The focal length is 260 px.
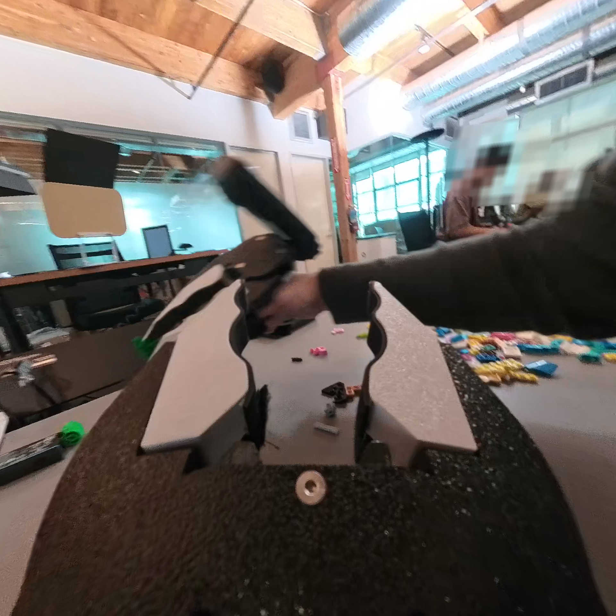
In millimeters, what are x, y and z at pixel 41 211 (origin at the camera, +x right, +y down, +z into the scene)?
(-2837, -1029, 2748)

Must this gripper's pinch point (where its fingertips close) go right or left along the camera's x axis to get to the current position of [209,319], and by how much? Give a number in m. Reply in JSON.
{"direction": "left", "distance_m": 0.038}

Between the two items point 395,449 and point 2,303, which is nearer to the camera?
point 395,449

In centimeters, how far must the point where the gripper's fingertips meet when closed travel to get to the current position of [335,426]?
15.2

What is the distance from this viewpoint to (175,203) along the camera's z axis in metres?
3.57

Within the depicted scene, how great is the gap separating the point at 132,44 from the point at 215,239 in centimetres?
228.2

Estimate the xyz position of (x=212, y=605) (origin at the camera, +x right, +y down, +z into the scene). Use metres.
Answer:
(-0.014, 0.043, 0.037)

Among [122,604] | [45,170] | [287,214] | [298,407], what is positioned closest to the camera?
[122,604]

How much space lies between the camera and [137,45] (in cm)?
297.7

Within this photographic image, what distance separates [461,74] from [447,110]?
0.98 m

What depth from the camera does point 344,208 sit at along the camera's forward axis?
3.80 meters

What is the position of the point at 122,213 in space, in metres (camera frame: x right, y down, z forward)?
(-1.003, -0.508, 1.394)

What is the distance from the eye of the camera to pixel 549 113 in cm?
482.5

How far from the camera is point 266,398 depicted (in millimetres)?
296

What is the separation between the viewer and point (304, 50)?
313.7 centimetres

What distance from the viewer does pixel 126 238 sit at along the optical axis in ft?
10.59

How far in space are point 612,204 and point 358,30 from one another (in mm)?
3336

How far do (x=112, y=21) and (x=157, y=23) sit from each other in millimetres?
449

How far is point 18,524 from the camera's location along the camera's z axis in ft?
0.60

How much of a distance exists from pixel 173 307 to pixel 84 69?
4.26 metres

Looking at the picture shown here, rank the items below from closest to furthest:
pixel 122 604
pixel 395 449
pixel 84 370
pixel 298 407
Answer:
pixel 122 604, pixel 395 449, pixel 298 407, pixel 84 370

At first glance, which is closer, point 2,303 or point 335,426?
point 335,426

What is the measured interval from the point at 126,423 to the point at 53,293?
5.476ft

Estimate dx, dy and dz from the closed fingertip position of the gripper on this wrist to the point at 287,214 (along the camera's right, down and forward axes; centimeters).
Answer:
(-1.8, -6.7, 7.6)

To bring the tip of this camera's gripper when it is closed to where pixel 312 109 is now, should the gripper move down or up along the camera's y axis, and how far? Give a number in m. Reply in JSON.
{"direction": "up", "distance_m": 3.707}

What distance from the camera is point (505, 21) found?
3.66m

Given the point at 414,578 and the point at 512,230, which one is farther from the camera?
the point at 512,230
